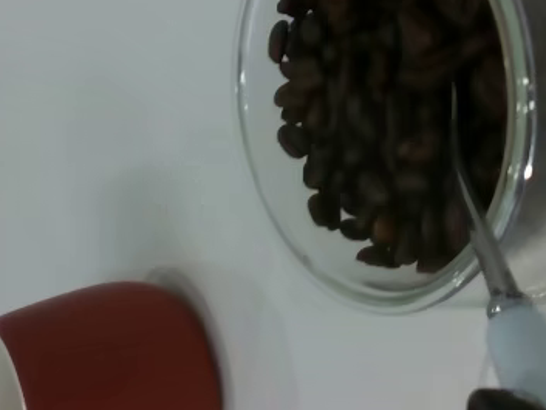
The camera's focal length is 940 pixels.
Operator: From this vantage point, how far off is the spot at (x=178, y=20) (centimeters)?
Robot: about 39.4cm
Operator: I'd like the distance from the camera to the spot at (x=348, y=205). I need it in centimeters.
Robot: about 21.3cm
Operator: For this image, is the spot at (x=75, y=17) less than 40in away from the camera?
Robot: yes
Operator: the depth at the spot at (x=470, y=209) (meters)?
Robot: about 0.186m
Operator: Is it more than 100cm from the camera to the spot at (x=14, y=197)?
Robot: no
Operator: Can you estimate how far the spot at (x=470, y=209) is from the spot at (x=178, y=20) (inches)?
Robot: about 9.3in
